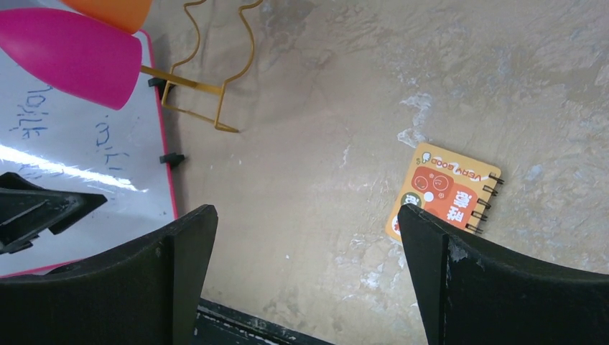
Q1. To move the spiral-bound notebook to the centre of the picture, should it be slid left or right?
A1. left

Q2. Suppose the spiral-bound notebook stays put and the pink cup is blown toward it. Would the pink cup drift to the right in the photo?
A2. yes

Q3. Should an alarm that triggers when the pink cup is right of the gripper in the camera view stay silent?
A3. yes

